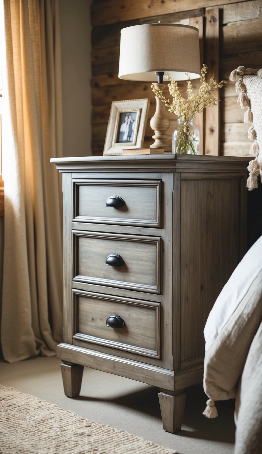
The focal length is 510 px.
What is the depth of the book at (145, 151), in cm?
194.2
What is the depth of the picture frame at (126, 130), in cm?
255.3
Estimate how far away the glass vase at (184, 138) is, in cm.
205.1
